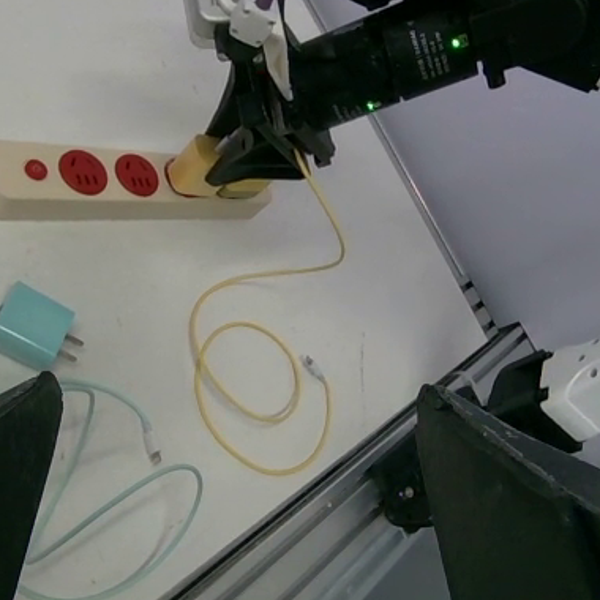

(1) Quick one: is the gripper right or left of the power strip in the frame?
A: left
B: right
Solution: B
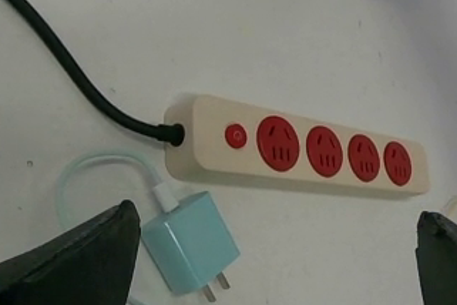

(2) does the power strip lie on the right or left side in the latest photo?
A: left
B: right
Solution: B
